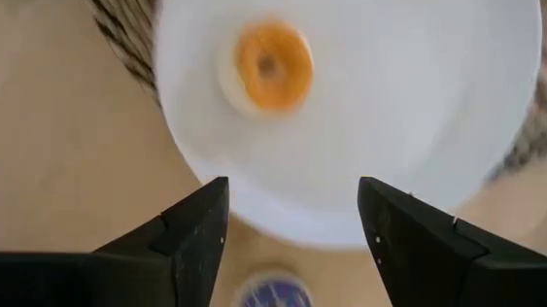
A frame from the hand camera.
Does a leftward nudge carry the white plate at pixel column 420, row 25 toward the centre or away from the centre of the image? Toward the centre
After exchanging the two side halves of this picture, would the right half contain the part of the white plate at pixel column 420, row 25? No
